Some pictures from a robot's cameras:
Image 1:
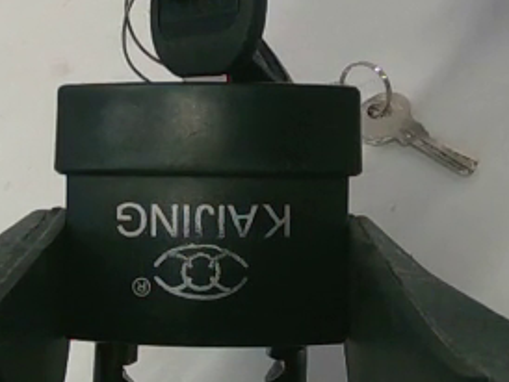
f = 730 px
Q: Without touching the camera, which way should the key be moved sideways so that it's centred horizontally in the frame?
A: left
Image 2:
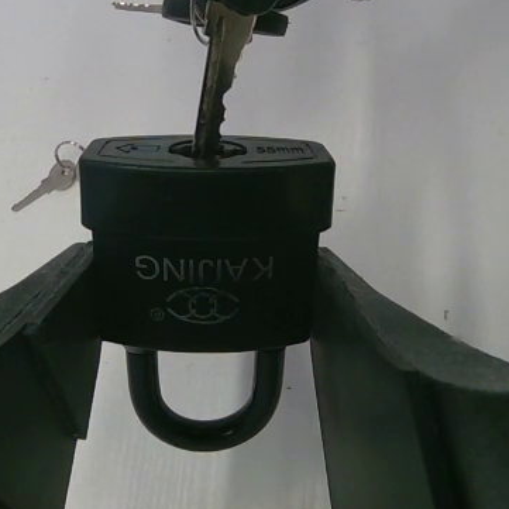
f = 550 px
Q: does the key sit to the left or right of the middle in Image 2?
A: left
